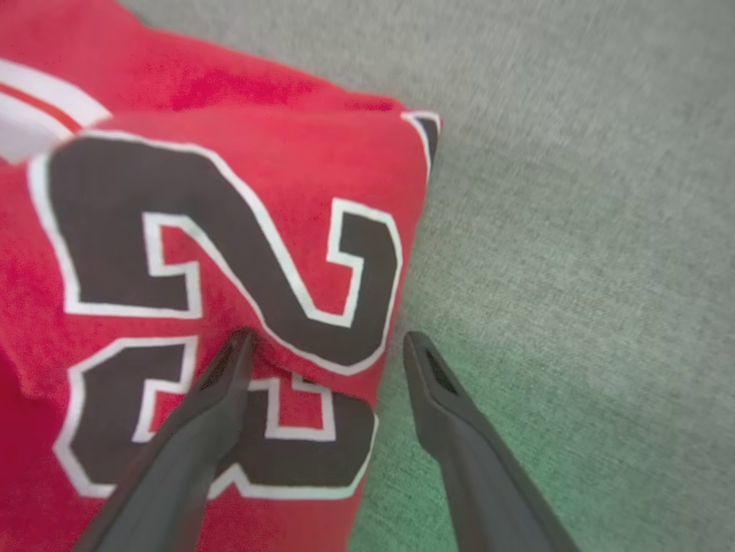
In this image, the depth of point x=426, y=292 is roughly 114 millimetres.
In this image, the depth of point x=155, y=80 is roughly 112 millimetres.
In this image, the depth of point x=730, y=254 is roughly 115 millimetres.
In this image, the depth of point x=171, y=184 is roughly 73 millimetres.
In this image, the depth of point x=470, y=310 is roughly 113 millimetres.
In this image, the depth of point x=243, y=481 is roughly 79 millimetres.
